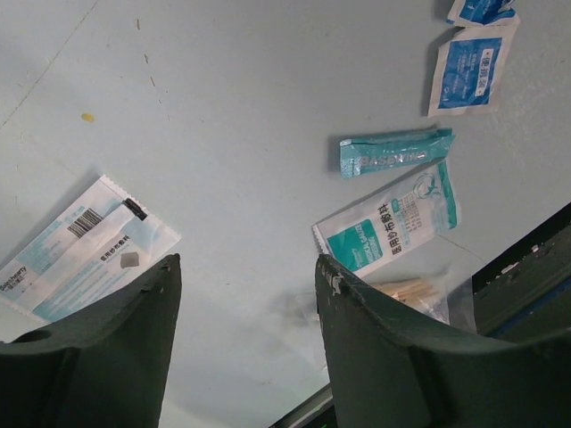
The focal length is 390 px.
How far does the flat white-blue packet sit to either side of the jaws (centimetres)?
9.6cm left
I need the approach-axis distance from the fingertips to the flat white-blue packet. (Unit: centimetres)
4.8cm
